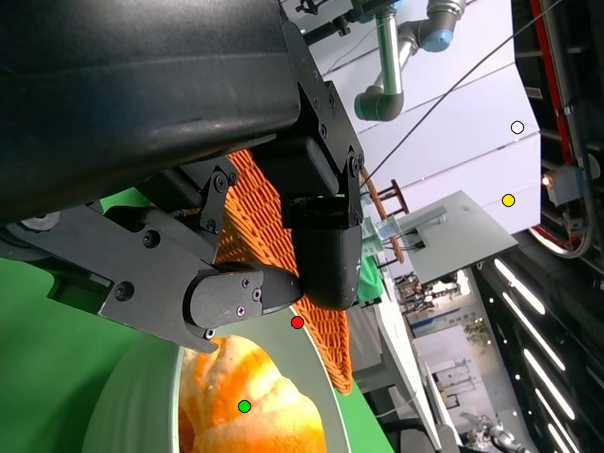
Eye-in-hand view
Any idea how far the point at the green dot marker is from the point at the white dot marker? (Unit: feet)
6.5ft.

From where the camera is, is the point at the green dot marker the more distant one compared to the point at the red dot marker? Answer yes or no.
No.

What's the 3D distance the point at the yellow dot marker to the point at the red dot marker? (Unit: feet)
6.7ft.

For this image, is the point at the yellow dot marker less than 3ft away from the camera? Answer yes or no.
No.

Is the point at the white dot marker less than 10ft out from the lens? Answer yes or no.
Yes.

